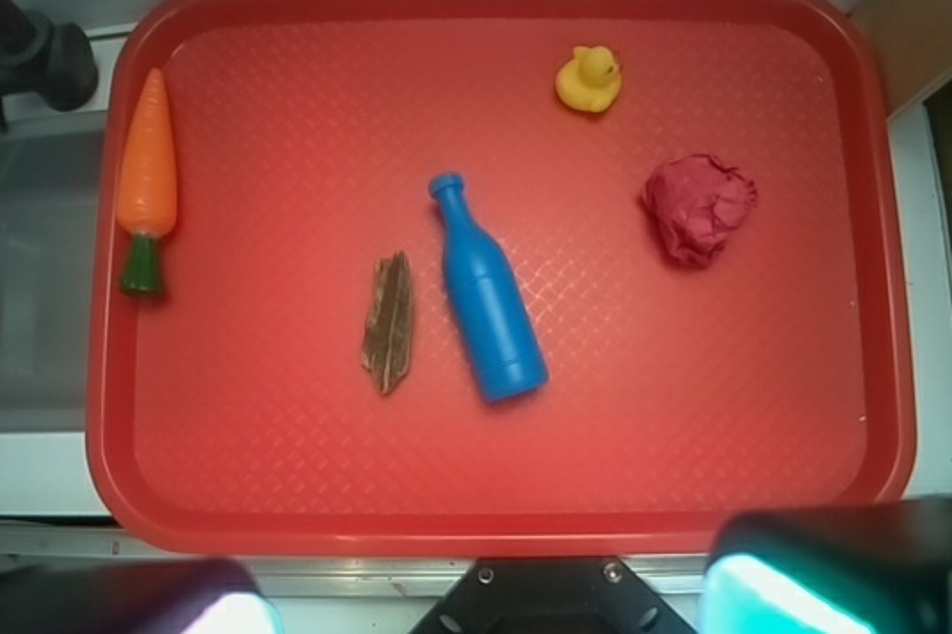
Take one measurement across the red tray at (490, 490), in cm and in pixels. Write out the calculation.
True size ≈ 41.8 cm
Edges: (96, 264), (901, 264)
Size in the image = 901 - 96 = 805 px
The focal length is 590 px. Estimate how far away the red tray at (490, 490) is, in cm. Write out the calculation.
Depth = focal length · true size / size in the image = 590 · 41.8 / 805 = 30.6 cm
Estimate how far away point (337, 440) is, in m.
0.297
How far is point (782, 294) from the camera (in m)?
0.306
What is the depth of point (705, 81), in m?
0.317
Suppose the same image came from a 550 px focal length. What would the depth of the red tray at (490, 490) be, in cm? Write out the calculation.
Depth = focal length · true size / size in the image = 550 · 41.8 / 805 = 28.6 cm
